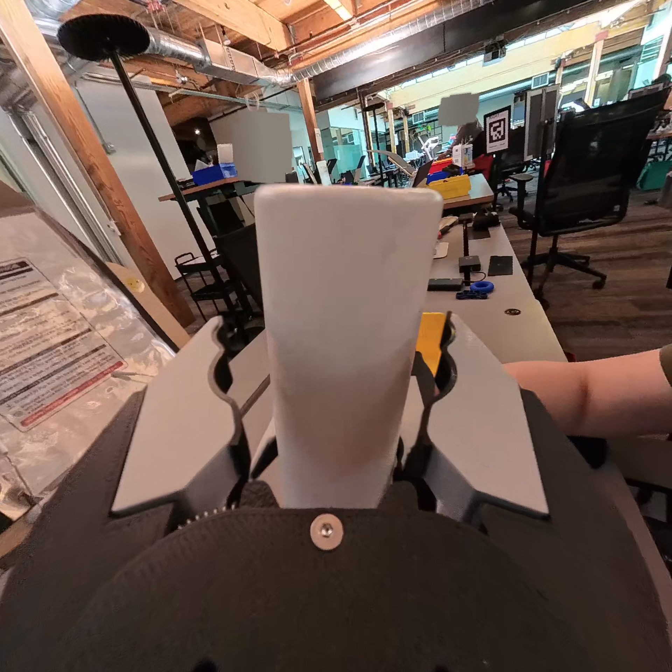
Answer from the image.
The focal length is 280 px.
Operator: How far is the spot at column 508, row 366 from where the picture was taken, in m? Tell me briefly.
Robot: 0.38 m or so.
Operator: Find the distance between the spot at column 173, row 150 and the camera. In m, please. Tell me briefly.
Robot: Looks like 4.98 m.
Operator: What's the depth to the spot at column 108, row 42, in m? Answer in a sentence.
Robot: It's 1.41 m away.
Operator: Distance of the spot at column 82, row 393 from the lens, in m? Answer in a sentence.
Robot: Its depth is about 0.36 m.
